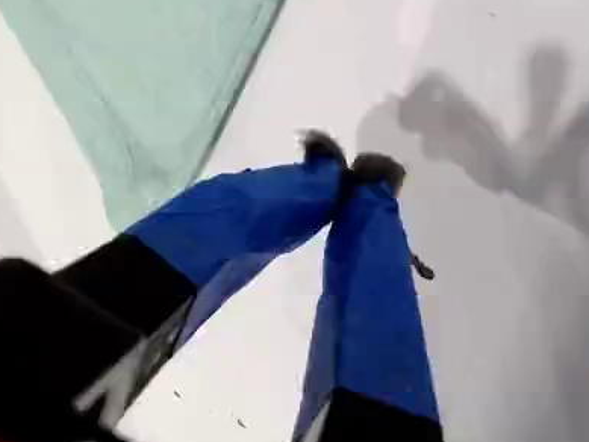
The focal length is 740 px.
Which one's further back, the spot at 459,203 or the spot at 170,182? -> The spot at 170,182 sits farther back.
Is the separation between the spot at 477,127 and the camera under 70 mm? -> No.
How much farther into the scene does the spot at 223,2 lie than the spot at 350,93? Give it in mm. -> About 34 mm.
From this vantage point, how far off is the spot at 324,100? Give it in mm. -> Close to 204 mm.
How far into the scene is the spot at 420,80, counting from the camera? Give it in mm. -> Looks like 179 mm.
how far the spot at 223,2 from the spot at 477,127
Give it in mm. -> approx 100 mm
how far apart the spot at 170,182 and the spot at 350,93
Give it in mm. -> Somewhere around 97 mm.
